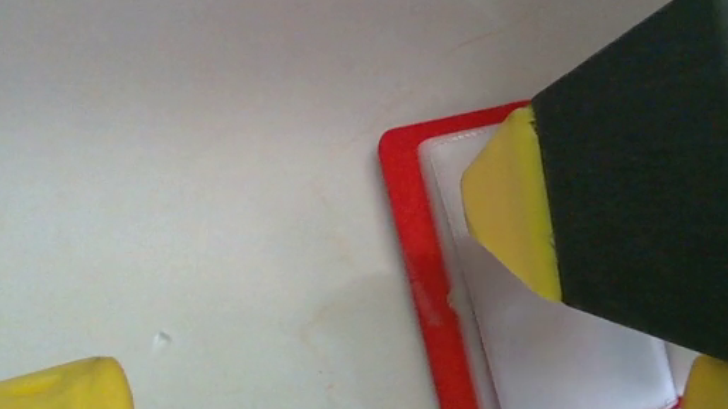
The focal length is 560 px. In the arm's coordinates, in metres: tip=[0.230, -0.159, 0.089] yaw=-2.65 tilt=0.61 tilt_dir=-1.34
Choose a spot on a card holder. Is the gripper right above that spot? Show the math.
Card holder: pixel (424, 263)
Where the gripper would land: (360, 329)
Offset right in the picture ~ 0.019 m
Offset up in the picture ~ 0.019 m
Picture right, in the arm's axes = (cos(yaw), sin(yaw)) = (cos(-2.65), sin(-2.65)) = (-0.882, -0.472)
Picture up, in the arm's axes = (-sin(yaw), cos(yaw)) = (0.472, -0.882)
Move = offset right * picture right + offset up * picture up = 0.019 * (-0.882, -0.472) + 0.019 * (0.472, -0.882) = (-0.008, -0.026) m
New position = tip + move = (0.230, -0.159) + (-0.008, -0.026) = (0.222, -0.185) m
Distance to move = sqrt((-0.008)**2 + (-0.026)**2) = 0.027 m
Lined up (within 0.02 m)? 0.027 >= 0.02, so no
